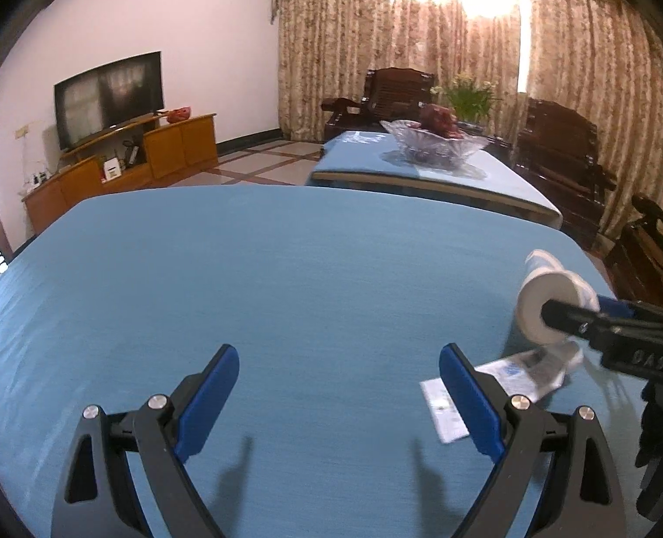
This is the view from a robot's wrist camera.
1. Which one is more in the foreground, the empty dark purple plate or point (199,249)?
I can't spot any empty dark purple plate.
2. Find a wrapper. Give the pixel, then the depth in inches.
(530,372), 5.8 inches
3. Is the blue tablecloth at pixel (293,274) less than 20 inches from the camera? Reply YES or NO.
YES
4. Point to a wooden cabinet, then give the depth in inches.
(133,165), 75.4 inches
